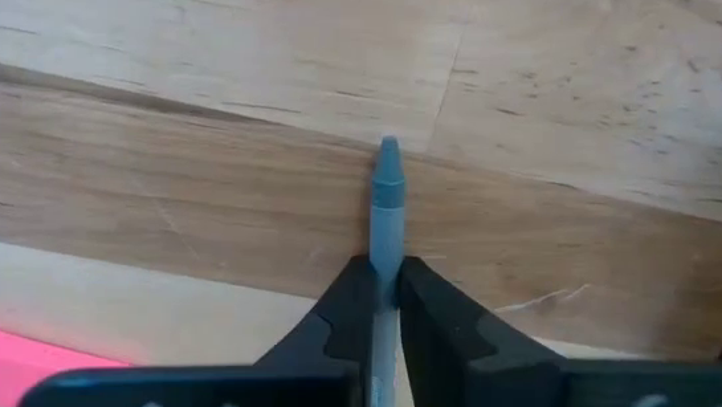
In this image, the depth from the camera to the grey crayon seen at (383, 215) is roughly 9 cm.
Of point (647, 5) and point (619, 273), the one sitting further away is point (619, 273).
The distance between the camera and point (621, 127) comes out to 9 cm.
